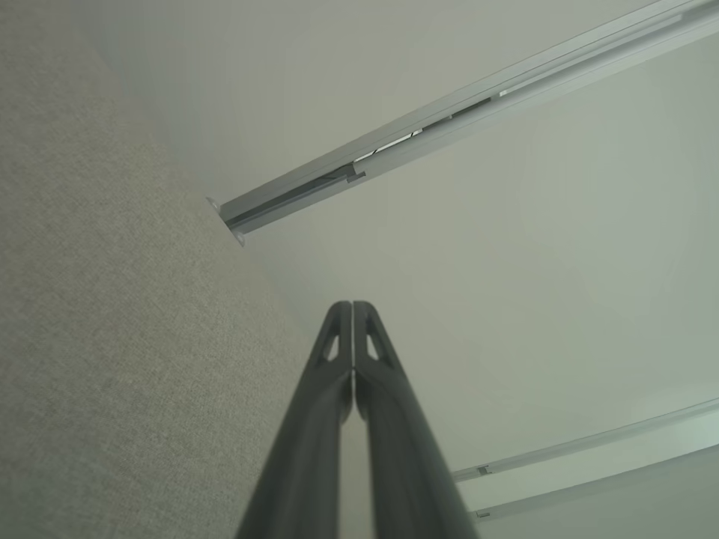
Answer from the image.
Query: Is pixel (188, 372) at a shallower depth than pixel (261, 152)? Format: JSON
Result: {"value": true}
Query: how far away is pixel (261, 152) from pixel (188, 372)
I need it in m. Format: JSON
Result: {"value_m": 0.478}
Query: Is pixel (41, 201) nearer to the camera than pixel (697, 144), or the other way round? Format: JSON
Result: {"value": "pixel (41, 201)"}
Query: Which is the more distant of pixel (517, 317) and pixel (183, 215)? Format: JSON
Result: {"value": "pixel (517, 317)"}
Query: the depth at pixel (1, 93) in m? Format: JSON
Result: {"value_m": 0.189}
Query: Say how far pixel (517, 317) is from pixel (1, 93). I need it in m. Format: JSON
Result: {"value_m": 0.874}
